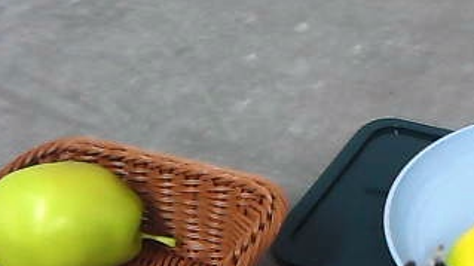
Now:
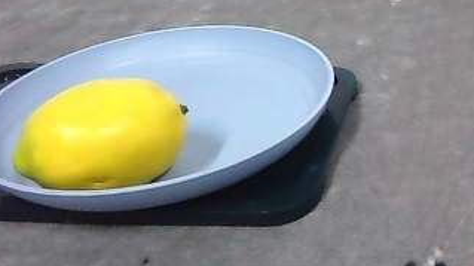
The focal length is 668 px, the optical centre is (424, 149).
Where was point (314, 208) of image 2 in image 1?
out of view
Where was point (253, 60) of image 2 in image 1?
out of view
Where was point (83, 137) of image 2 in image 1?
out of view
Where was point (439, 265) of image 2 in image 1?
on the gripper
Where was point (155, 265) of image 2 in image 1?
out of view
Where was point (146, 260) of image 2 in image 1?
out of view
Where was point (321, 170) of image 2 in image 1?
out of view
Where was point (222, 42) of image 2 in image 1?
out of view
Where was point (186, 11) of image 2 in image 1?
out of view
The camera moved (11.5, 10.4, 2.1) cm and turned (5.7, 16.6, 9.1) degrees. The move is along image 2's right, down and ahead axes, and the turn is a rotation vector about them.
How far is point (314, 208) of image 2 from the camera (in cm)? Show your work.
Match in image 1: out of view, so can't triangulate
Depth ≈ 34.2 cm
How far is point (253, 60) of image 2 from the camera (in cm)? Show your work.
Match in image 1: out of view, so can't triangulate
Depth ≈ 45.1 cm
